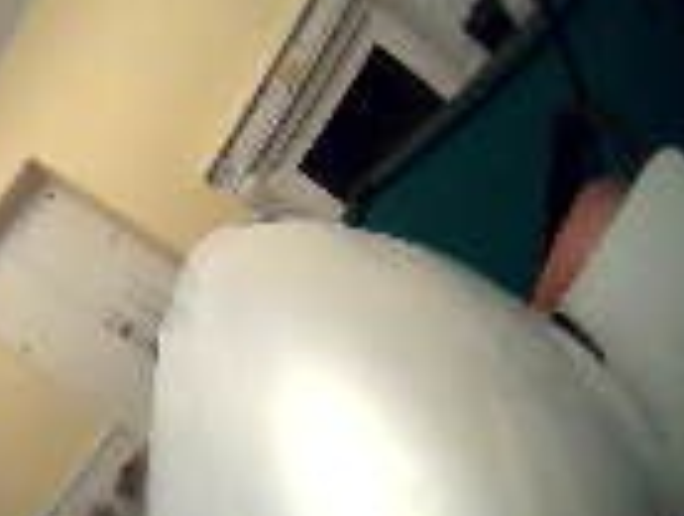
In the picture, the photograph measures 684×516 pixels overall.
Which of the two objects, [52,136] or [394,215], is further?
[52,136]

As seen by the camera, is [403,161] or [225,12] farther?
[225,12]

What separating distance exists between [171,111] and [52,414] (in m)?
2.558

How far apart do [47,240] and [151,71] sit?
67.20 inches

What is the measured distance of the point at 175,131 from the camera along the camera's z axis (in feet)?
9.317

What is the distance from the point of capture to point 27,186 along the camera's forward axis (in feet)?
8.227

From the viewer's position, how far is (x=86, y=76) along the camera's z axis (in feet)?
8.173

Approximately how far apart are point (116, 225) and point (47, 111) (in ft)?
3.916

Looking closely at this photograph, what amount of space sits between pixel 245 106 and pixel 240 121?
0.117 m

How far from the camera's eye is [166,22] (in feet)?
8.647

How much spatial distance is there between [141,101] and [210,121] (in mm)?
581

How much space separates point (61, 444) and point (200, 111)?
2.782m

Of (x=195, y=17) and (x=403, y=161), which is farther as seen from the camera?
(x=195, y=17)

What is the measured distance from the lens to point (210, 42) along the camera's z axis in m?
2.791

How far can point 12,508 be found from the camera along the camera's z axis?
1.480m

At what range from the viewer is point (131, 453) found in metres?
2.362

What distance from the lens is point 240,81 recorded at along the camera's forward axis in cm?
293.7

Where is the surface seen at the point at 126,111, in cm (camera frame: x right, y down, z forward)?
(-155.5, -122.8, 266.6)

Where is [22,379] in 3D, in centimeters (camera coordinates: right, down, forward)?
(-214.1, 91.1, 198.5)

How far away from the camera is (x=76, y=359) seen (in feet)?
7.964

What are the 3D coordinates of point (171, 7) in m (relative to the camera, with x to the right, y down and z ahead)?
(-1.064, -2.033, 2.620)
